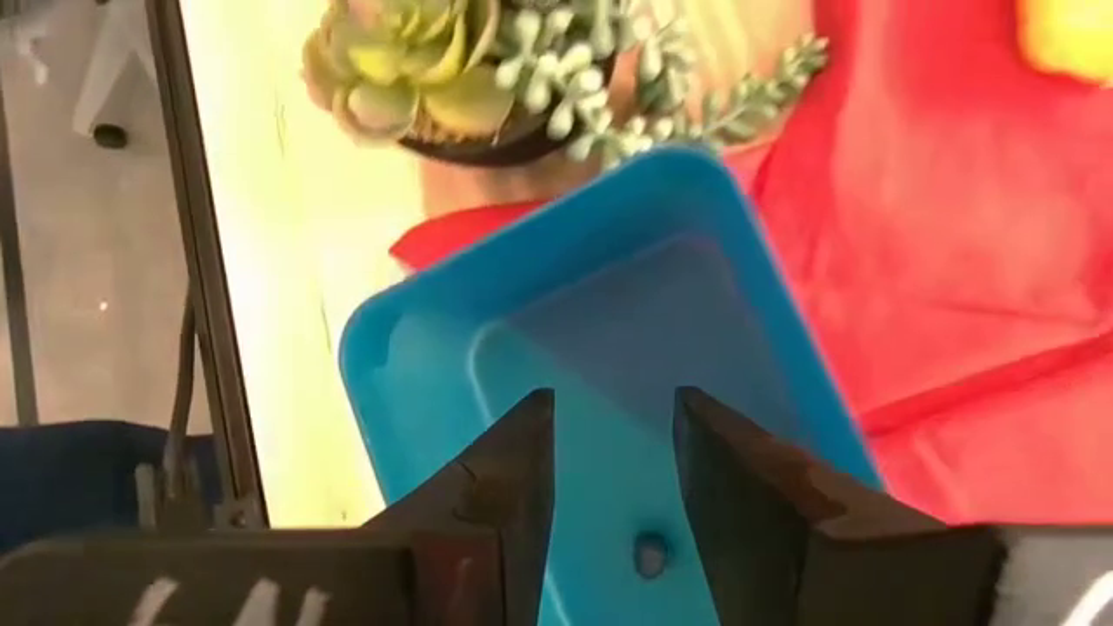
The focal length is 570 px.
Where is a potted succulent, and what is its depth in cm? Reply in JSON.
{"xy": [470, 79], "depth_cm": 16.9}
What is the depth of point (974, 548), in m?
0.037
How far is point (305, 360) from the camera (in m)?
0.256
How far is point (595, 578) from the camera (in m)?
0.212
